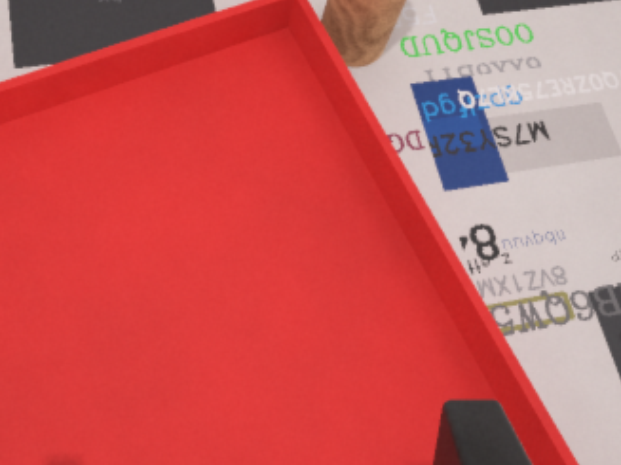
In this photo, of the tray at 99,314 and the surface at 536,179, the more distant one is the surface at 536,179.
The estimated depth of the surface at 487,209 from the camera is 288 millimeters.
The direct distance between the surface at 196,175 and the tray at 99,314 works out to 62 millimeters.
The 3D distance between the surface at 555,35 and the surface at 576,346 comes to 137 millimeters.
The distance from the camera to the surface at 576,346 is 274 millimeters.
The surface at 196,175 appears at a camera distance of 269 millimeters.
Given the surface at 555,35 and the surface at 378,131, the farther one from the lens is the surface at 555,35.
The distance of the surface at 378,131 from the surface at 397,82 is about 47 millimeters.
